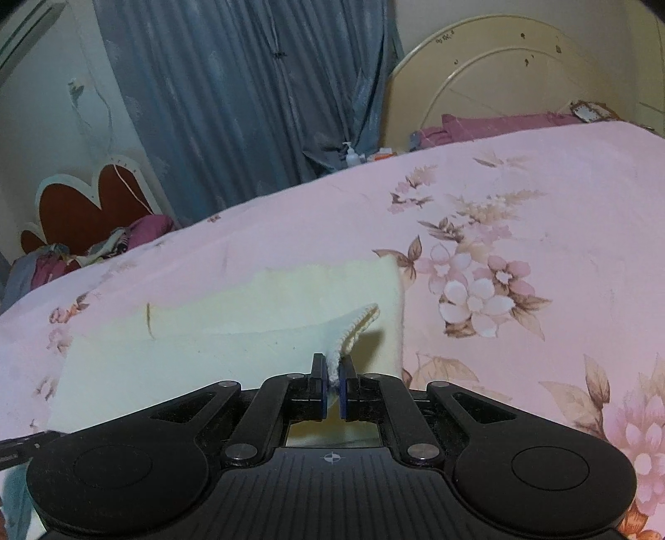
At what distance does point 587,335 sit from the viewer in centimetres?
16.1

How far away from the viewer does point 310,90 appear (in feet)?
3.958

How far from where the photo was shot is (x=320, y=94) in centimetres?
122.2

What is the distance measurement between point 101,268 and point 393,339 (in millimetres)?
566

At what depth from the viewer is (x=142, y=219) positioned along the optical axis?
1474 millimetres

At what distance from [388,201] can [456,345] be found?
21.7cm

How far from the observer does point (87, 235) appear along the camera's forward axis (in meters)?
1.482

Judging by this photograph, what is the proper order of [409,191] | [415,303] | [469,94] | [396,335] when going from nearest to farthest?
[396,335] < [415,303] < [409,191] < [469,94]

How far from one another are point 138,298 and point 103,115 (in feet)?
5.230

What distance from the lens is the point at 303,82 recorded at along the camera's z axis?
1.178 m

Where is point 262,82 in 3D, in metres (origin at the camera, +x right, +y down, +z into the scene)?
(-0.315, -0.907, 1.137)

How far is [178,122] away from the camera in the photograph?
1.201 m

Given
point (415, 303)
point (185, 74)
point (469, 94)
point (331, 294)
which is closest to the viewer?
point (415, 303)

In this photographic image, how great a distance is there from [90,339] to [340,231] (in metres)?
0.356

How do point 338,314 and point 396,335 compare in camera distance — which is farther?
point 338,314

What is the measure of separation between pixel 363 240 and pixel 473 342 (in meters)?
0.161

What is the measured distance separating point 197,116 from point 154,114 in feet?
0.798

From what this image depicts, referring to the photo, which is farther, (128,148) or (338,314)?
(128,148)

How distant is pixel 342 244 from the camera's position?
1.048ft

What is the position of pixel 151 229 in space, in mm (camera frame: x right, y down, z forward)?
(-959, -305, 1418)

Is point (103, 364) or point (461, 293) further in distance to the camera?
point (103, 364)

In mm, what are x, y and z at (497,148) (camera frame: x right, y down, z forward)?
(260, -219, 405)

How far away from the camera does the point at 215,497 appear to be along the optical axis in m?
0.043
